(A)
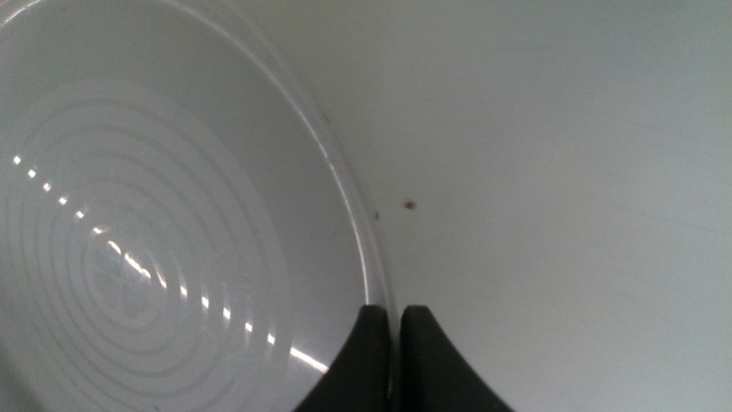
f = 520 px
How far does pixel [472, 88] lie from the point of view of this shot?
Looks like 0.159 m.
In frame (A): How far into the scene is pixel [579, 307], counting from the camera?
It's 0.165 m away.
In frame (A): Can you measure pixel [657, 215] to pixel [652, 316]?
Straight line: 0.032 m.
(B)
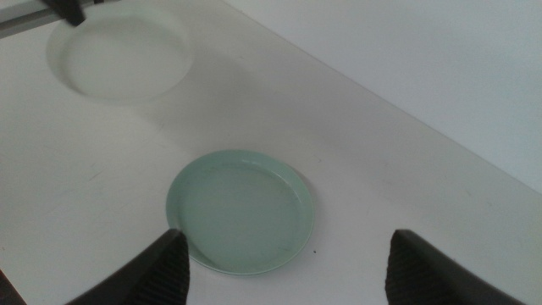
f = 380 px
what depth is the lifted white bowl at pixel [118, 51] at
About 0.615 m.
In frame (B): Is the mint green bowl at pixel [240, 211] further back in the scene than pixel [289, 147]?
no
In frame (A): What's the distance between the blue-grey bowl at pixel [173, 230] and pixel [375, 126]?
Straight line: 0.070 m.
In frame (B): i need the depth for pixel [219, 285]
Around 0.441 m.
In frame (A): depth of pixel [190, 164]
Roughly 0.151 m from the viewpoint.
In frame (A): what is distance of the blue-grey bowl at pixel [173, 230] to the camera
Estimated at 0.154 m.
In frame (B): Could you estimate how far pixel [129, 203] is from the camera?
I'd estimate 0.495 m.
